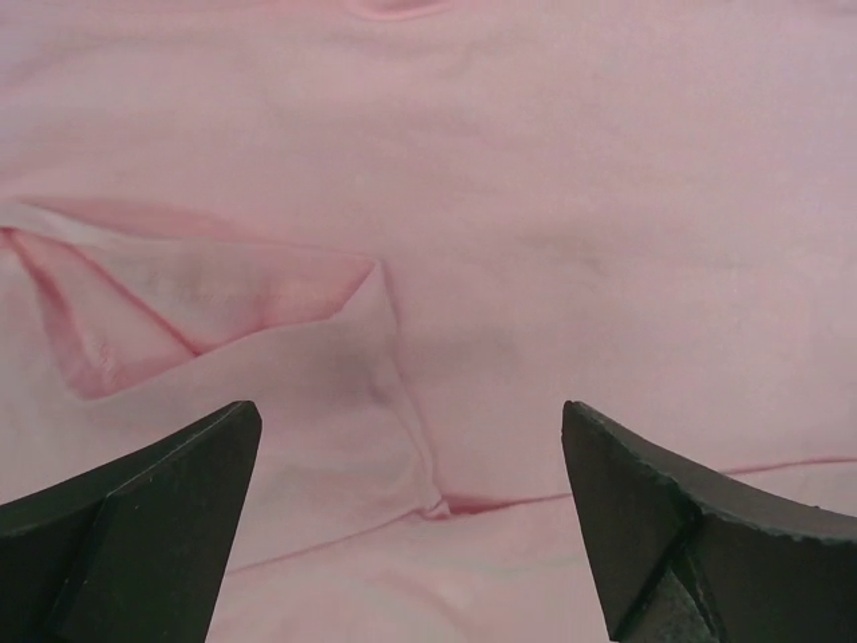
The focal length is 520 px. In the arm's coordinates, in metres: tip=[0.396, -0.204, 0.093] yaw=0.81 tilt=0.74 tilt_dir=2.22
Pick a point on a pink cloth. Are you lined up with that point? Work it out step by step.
Pink cloth: pixel (409, 224)
Spot straight below the gripper: (388, 361)
Offset right in the picture: about 0.008 m
Offset up in the picture: about 0.058 m
Picture right, in the arm's axes = (cos(yaw), sin(yaw)) = (cos(0.81), sin(0.81)) = (0.689, 0.724)
Picture up, in the arm's axes = (-sin(yaw), cos(yaw)) = (-0.724, 0.689)
Move = offset right * picture right + offset up * picture up = 0.008 * (0.689, 0.724) + 0.058 * (-0.724, 0.689) = (-0.036, 0.046) m
New position = tip + move = (0.396, -0.204) + (-0.036, 0.046) = (0.360, -0.158) m
Length of the move = sqrt((-0.036)^2 + 0.046^2) = 0.058 m
Lined up (within 0.02 m)? 0.058 >= 0.02, so no
